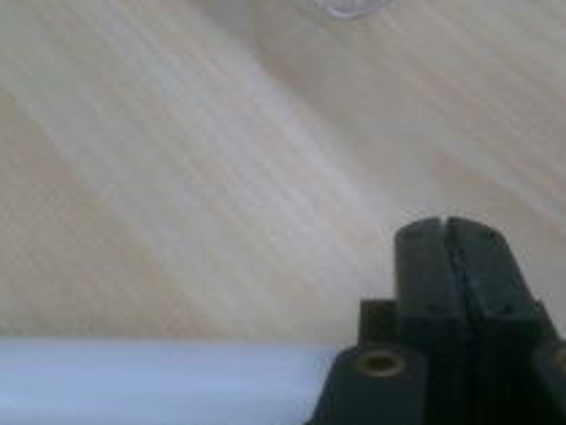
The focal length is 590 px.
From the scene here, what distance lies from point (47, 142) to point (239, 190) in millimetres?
51

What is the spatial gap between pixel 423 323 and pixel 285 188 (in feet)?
0.244

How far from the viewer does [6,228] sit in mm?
150

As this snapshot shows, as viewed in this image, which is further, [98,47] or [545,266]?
[98,47]

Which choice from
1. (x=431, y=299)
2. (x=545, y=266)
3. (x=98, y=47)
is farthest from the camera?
(x=98, y=47)

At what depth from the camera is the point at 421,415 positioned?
0.060 meters

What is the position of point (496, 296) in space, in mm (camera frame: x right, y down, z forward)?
(29, 11, 76)

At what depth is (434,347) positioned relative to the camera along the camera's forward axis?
7.4 cm

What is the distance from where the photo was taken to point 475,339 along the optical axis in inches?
2.92

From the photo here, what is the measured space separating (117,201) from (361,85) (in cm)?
6.7

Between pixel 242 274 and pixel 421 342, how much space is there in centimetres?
6.7

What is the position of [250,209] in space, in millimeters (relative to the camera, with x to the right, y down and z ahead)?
(-7, -1, 143)

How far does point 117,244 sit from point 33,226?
0.82 inches

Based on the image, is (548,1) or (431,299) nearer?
(431,299)

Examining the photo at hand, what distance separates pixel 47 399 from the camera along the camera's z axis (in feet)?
0.375

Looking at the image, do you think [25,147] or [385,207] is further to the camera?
[25,147]

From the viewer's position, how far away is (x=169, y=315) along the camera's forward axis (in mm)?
134

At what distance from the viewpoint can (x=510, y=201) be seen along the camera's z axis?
0.440 feet

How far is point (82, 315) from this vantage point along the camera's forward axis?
13.7cm

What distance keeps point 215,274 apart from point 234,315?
0.011 m

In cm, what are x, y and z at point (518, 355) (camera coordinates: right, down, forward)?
(3.0, 1.8, 7.1)

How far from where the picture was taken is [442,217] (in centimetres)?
13.5

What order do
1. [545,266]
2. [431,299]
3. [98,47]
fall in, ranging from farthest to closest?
1. [98,47]
2. [545,266]
3. [431,299]
